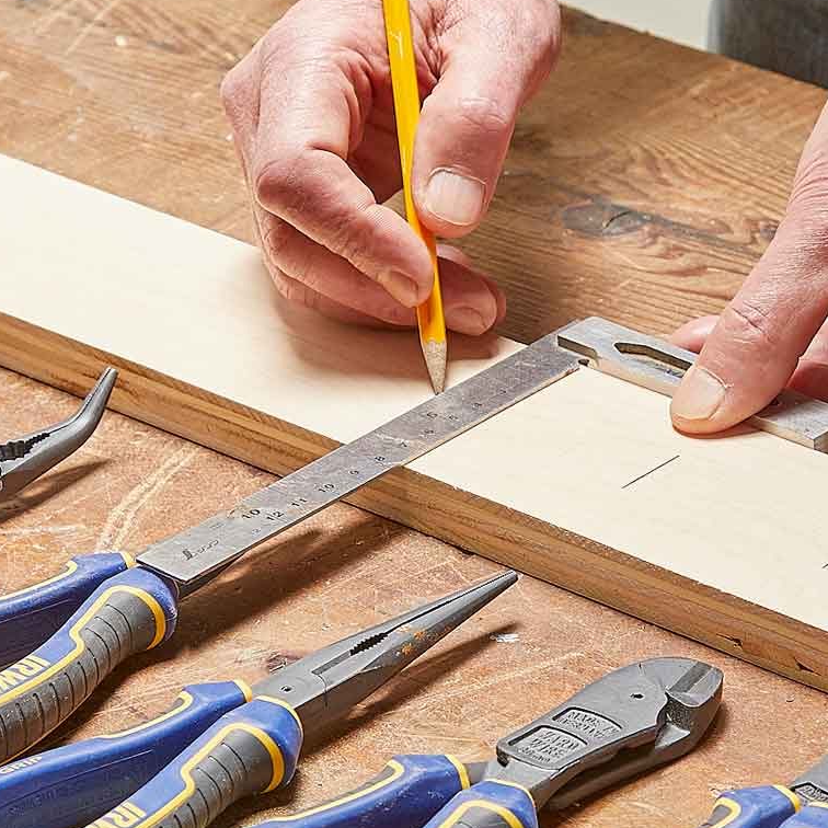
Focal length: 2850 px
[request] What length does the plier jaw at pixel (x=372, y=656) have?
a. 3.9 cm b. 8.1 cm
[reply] b
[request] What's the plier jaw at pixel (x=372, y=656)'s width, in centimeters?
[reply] 1.6 cm
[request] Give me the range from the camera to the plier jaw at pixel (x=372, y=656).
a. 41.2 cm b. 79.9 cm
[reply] b
